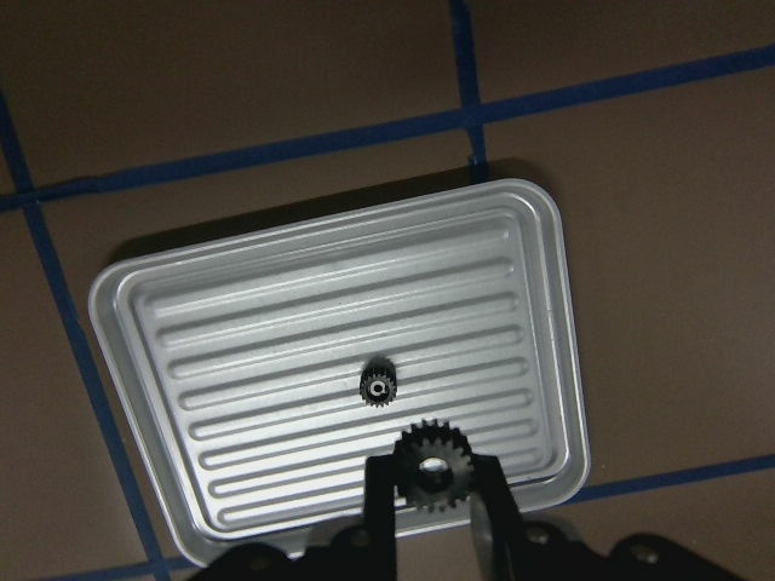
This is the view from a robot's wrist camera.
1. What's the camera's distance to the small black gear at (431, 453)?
roughly 15.3cm
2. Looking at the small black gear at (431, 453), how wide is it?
roughly 2.0cm
